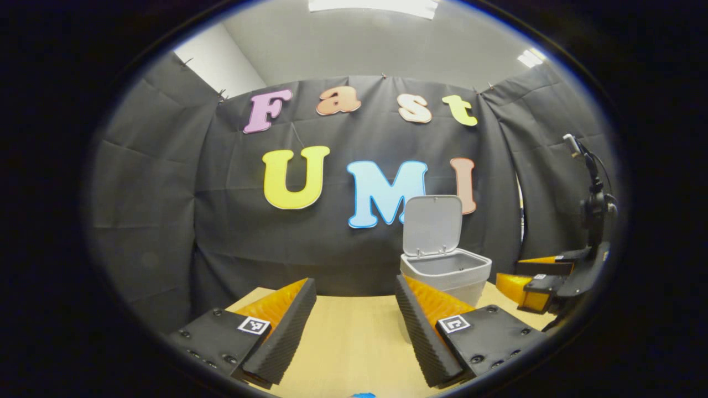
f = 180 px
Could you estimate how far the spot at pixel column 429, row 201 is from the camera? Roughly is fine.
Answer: Approximately 53 centimeters.
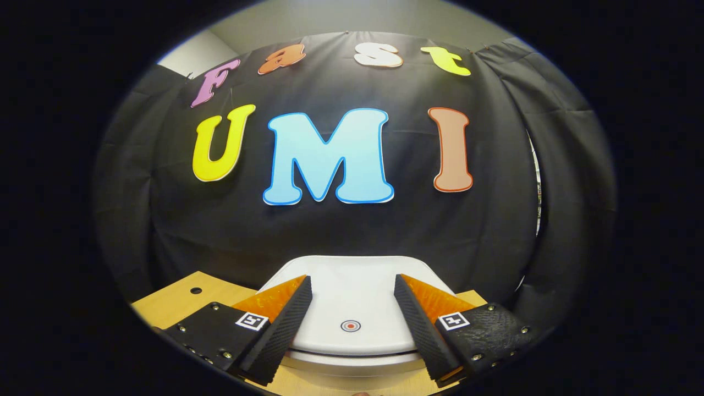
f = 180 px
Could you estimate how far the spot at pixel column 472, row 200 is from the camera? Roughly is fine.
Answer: Approximately 46 centimeters.
